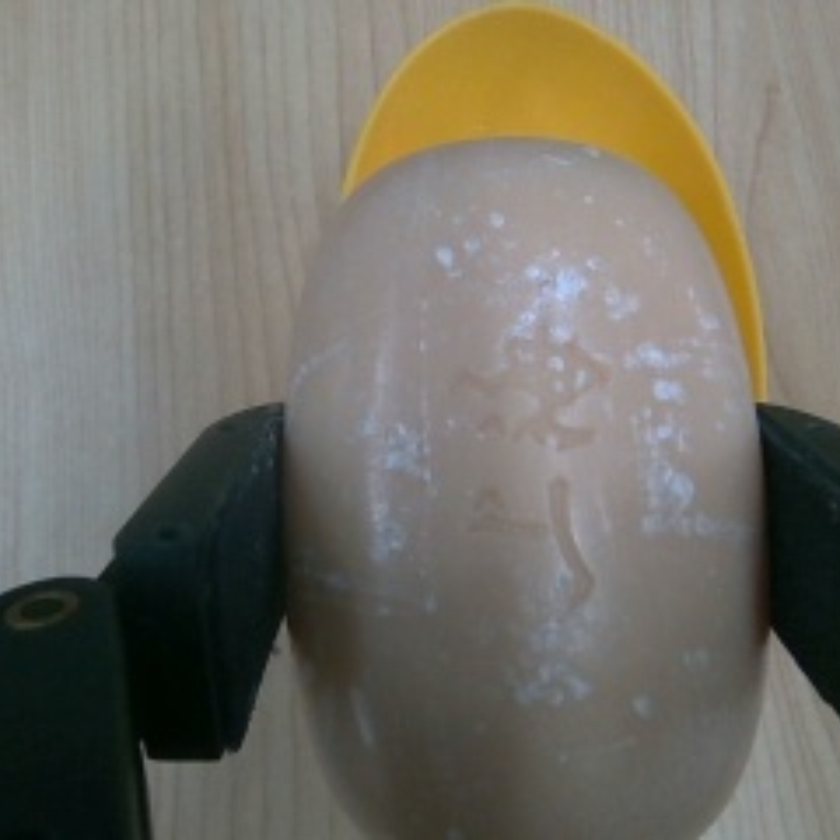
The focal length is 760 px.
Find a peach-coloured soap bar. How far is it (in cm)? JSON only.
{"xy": [526, 607], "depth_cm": 7.2}
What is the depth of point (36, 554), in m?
0.176
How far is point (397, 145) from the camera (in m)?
0.147
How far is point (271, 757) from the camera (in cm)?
17.0
